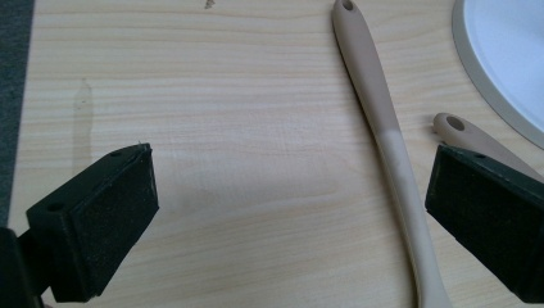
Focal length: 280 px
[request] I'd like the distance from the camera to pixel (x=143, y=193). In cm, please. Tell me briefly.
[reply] Relative to the camera, pixel (x=143, y=193) sits at a depth of 8.4cm.
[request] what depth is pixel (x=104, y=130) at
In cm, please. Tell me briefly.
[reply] Pixel (x=104, y=130) is at a depth of 15.6cm.
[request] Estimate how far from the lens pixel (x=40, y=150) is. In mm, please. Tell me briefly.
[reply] The range from the camera to pixel (x=40, y=150) is 146mm.
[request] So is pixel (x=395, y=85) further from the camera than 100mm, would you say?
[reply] Yes
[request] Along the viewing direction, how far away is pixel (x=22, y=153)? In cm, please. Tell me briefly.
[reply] The distance between the lens and pixel (x=22, y=153) is 14.4cm.
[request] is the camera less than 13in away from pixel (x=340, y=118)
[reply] Yes
